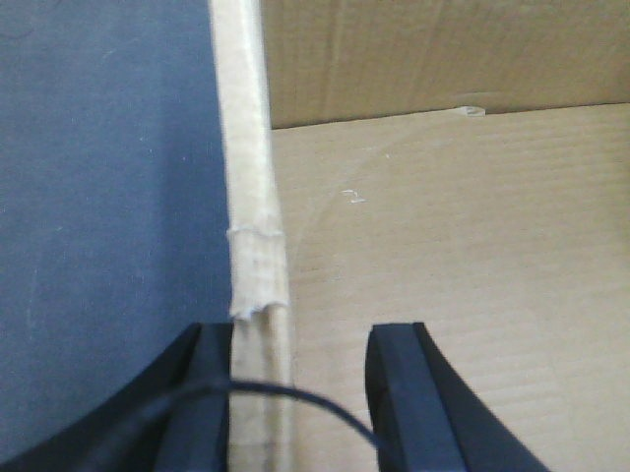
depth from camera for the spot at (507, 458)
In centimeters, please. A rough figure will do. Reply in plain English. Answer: The camera sees the spot at (507, 458) at a depth of 7 cm.
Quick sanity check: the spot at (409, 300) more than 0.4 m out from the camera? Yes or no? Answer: No.
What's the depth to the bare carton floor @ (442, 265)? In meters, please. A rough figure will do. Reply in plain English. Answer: The bare carton floor @ (442, 265) sits 0.29 m from the camera.
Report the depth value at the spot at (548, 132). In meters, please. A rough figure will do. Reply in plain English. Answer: Seen from the camera, the spot at (548, 132) lies at a depth of 0.34 m.
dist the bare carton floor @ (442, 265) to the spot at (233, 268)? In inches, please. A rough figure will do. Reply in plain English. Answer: The bare carton floor @ (442, 265) and the spot at (233, 268) are 9 in apart.
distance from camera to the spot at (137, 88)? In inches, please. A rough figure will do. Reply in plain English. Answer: From the viewpoint of this photo, the spot at (137, 88) is 23 in away.
